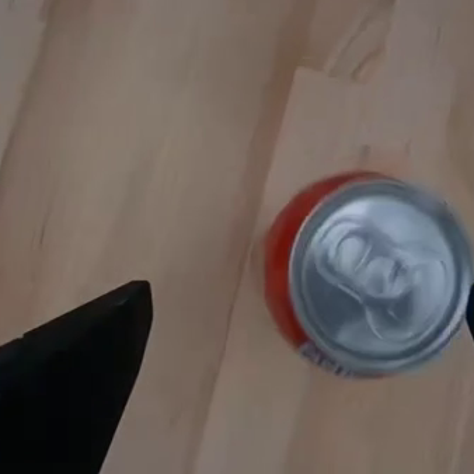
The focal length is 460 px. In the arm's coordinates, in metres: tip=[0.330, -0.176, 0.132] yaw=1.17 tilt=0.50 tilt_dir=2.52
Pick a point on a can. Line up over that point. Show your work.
Can: at (372, 281)
Going straight down, the gripper lands at: (303, 303)
Offset right in the image: about 0.019 m
Offset up in the image: about 0.006 m
Image right, in the arm's axes = (cos(yaw), sin(yaw)) = (cos(1.17), sin(1.17)) = (0.390, 0.921)
Image up, in the arm's axes = (-sin(yaw), cos(yaw)) = (-0.921, 0.390)
Move = offset right * image right + offset up * image up = 0.019 * (0.390, 0.921) + 0.006 * (-0.921, 0.390) = (0.002, 0.020) m
Goal = tip + move = (0.330, -0.176) + (0.002, 0.020) = (0.332, -0.156) m
Distance to move = sqrt(0.002^2 + 0.020^2) = 0.02010 m
Lined up to begin with (within 0.02 m)? 0.02010 >= 0.02, so no
